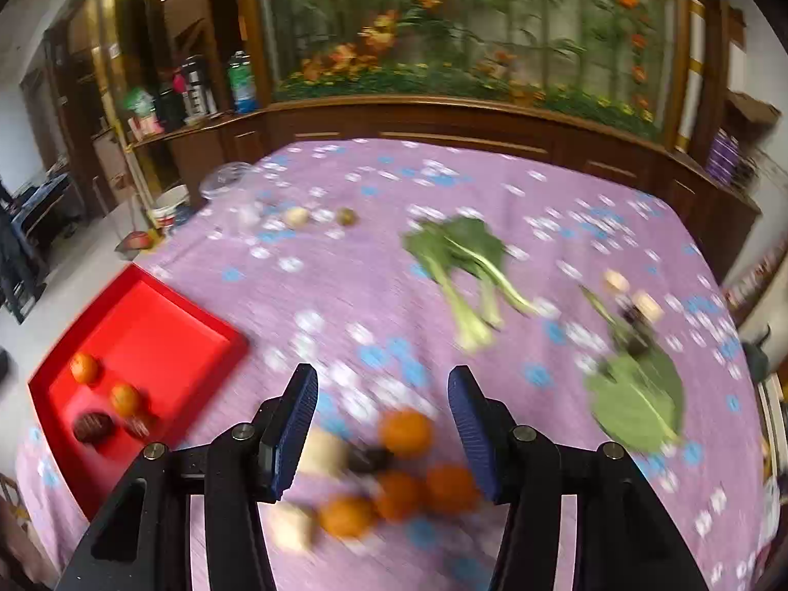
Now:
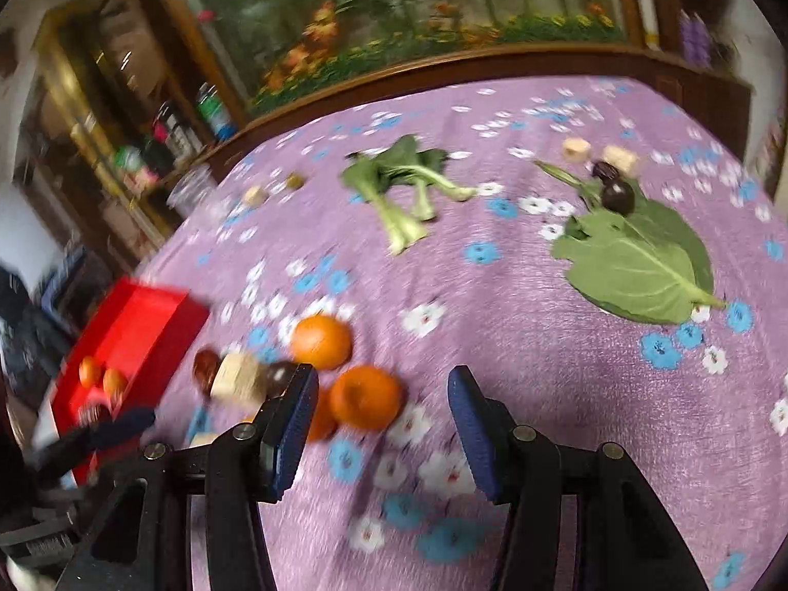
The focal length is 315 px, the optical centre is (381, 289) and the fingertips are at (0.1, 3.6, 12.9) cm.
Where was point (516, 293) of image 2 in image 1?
[558, 417]
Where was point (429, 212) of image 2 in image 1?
[497, 319]
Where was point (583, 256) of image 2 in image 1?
[604, 393]
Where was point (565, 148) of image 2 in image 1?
[606, 279]
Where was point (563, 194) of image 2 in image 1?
[597, 327]
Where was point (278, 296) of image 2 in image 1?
[342, 362]
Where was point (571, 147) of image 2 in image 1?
[611, 281]
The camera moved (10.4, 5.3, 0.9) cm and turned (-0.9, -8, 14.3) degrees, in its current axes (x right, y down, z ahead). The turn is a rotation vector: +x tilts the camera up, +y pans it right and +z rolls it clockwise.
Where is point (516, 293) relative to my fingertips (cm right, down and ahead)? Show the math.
In image 1: (558, 417)
Lens distortion: too large to triangulate
Estimated depth: about 17.6 cm
Right of the camera: about 8.1 cm
Down from the camera: about 0.2 cm
From the fingertips = (right, down, depth) - fingertips = (8.1, 0.2, 17.6) - (0.1, 3.6, 12.9) = (8.0, -3.4, 4.7) cm
Between the fingers? no
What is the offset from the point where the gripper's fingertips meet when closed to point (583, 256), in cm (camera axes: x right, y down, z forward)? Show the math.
In image 1: (604, 393)
Lens distortion: too large to triangulate
Estimated depth: about 16.8 cm
Right of the camera: about 12.7 cm
Down from the camera: about -2.1 cm
From the fingertips = (right, down, depth) - fingertips = (12.7, -2.1, 16.8) - (0.1, 3.6, 12.9) = (12.6, -5.7, 3.9) cm
Between the fingers? no
